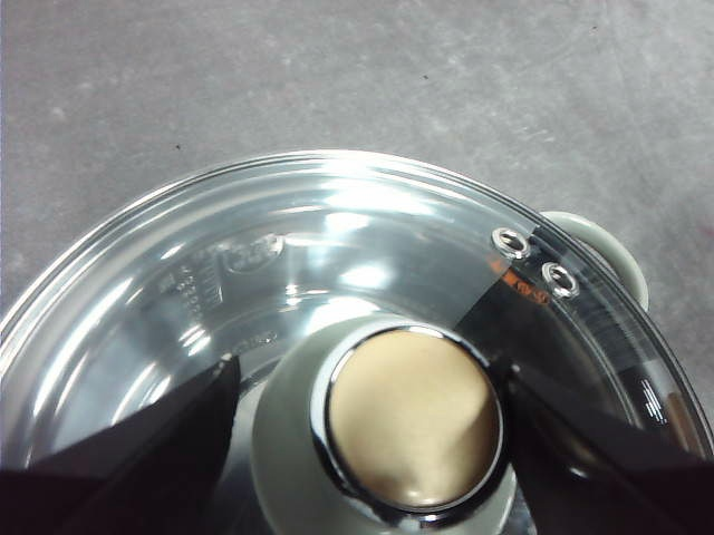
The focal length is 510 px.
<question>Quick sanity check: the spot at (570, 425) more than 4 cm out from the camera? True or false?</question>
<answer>True</answer>
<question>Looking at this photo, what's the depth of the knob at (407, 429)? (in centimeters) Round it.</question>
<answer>11 cm</answer>
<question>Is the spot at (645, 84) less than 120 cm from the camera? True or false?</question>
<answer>True</answer>
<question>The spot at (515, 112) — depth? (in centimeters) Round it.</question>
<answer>45 cm</answer>
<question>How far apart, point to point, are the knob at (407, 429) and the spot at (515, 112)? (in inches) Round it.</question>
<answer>16 in</answer>
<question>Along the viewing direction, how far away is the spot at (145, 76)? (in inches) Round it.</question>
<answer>16 in</answer>
